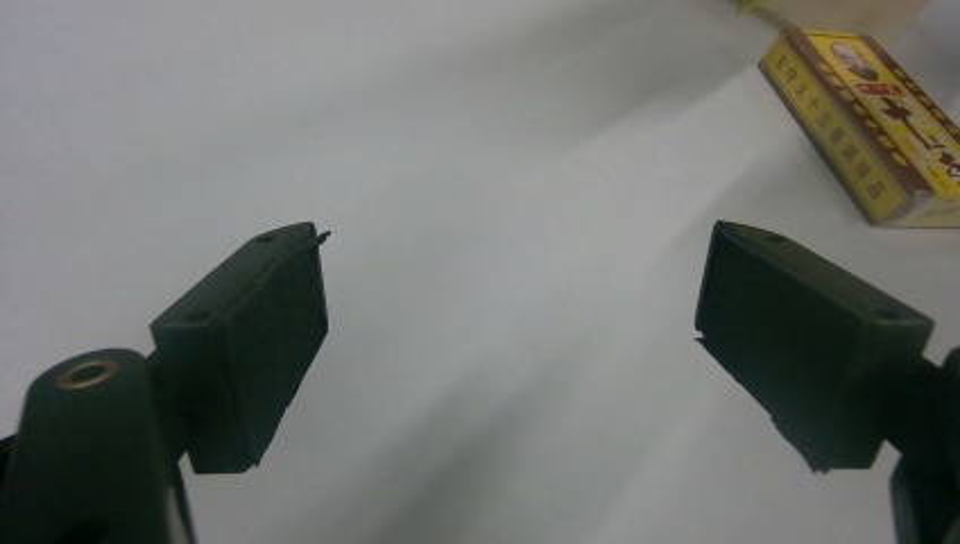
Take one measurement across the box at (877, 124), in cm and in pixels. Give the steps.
Actual size ≈ 12.3 cm
Opposite edges: (810, 30), (949, 225)
Size in pixels = √((949 − 810)² + (225 − 30)²) = 239 px
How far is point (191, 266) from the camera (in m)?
0.151
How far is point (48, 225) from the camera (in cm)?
15.1
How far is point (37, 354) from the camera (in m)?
0.129
